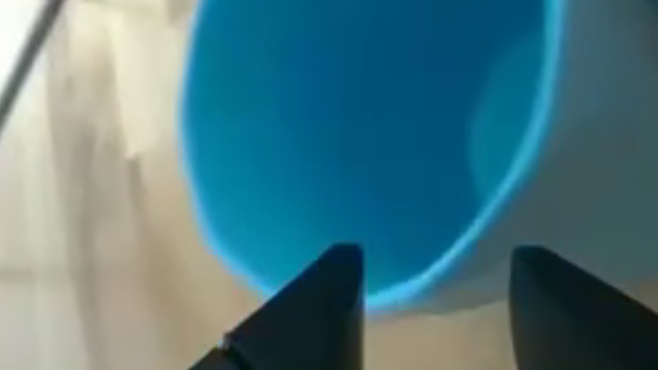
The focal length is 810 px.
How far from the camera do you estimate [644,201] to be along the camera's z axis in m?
0.15

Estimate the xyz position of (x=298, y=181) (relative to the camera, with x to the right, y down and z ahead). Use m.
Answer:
(-0.006, -0.001, 0.173)

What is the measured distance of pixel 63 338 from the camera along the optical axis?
377 mm

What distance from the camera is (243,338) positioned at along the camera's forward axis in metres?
0.08

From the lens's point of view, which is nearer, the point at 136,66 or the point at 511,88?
the point at 511,88

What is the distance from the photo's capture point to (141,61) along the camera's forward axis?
359 millimetres

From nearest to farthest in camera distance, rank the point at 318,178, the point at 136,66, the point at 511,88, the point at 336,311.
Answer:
the point at 336,311 < the point at 318,178 < the point at 511,88 < the point at 136,66

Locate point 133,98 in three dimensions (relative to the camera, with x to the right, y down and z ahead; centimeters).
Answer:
(-8.6, -3.9, 36.1)

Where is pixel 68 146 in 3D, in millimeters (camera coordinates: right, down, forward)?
(-124, -19, 395)

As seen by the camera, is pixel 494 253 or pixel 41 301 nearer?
pixel 494 253

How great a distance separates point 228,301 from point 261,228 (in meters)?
0.15

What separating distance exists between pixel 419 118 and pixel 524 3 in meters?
0.04

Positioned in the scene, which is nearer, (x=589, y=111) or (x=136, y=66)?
(x=589, y=111)

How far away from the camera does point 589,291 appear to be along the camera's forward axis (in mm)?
88

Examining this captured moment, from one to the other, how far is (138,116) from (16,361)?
5.67 inches

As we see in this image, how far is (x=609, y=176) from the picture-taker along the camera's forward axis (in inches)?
5.09

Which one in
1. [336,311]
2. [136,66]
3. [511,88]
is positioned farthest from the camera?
[136,66]

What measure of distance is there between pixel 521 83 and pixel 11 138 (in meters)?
0.32

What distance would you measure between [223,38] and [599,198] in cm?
8.3

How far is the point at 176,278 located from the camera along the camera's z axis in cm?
32.3

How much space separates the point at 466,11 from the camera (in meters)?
0.18

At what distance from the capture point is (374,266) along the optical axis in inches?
6.41

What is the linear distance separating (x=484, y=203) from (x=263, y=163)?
6.1 centimetres
